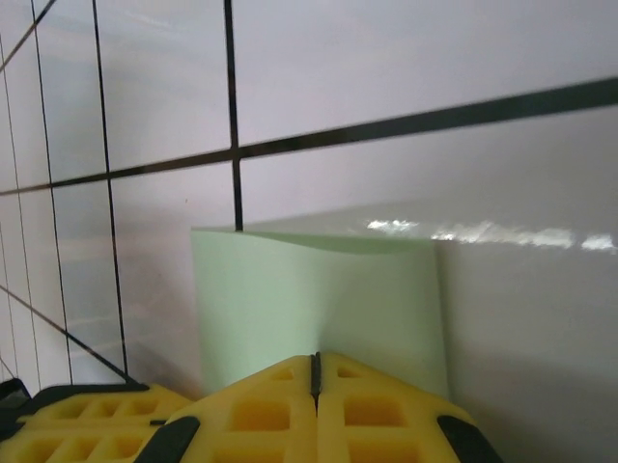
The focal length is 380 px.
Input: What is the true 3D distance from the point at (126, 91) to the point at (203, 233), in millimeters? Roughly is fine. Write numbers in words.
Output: seventy-eight millimetres
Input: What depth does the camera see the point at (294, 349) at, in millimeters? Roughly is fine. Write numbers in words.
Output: one hundred three millimetres
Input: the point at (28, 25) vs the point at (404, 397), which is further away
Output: the point at (28, 25)
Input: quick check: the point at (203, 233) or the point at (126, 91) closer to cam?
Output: the point at (203, 233)
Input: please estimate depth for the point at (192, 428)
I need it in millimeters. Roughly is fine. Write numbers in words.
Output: sixty-one millimetres
